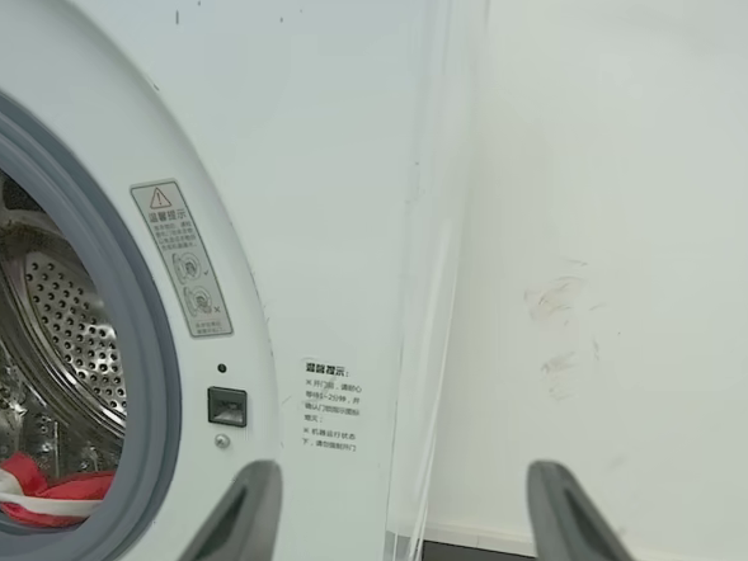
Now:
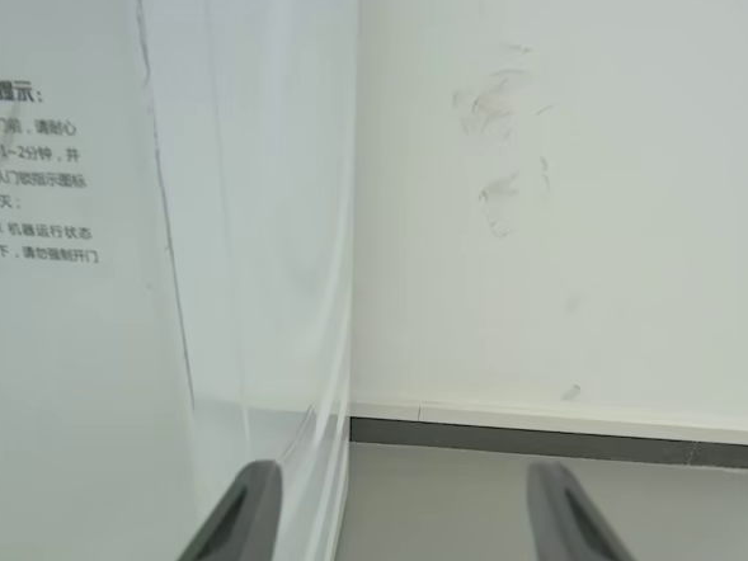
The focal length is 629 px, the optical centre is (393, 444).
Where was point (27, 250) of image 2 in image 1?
[318, 442]
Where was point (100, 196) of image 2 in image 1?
[365, 420]
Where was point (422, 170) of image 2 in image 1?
[499, 347]
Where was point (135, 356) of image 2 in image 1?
[361, 500]
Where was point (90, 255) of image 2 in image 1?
[352, 447]
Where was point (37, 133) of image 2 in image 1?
[341, 389]
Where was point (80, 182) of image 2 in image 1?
[356, 413]
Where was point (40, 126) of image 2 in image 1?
[343, 386]
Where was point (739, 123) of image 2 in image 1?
out of view
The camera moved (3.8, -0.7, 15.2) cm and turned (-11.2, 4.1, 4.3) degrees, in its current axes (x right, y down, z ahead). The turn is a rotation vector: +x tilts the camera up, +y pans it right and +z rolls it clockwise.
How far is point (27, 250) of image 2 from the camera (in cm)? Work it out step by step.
In image 1: (318, 442)
Lens distortion: small
With the camera's turn undone = (318, 442) rotated by (11.2, -4.1, -4.3) degrees = (265, 324)
Disparity in x = 265 - 27 = 238 px
Pixels from centre = 265 - 393 = -128 px
Depth = (focal length × move right - pixels from centre × move ahead) / disparity = (629 × 3.8 - (-128) × 15.2) / 238 = (2390.2 - (-1945.6)) / 238 = 4335.8 / 238 = 18.2 cm
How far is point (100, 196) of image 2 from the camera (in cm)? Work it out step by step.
In image 1: (365, 420)
Lens distortion: small
With the camera's turn undone = (365, 420) rotated by (11.2, -4.1, -4.3) degrees = (312, 298)
Disparity in x = 312 - 100 = 212 px
Pixels from centre = 312 - 393 = -81 px
Depth = (focal length × move right - pixels from centre × move ahead) / disparity = (629 × 3.8 - (-81) × 15.2) / 212 = (2390.2 - (-1231.2)) / 212 = 3621.4 / 212 = 17.1 cm
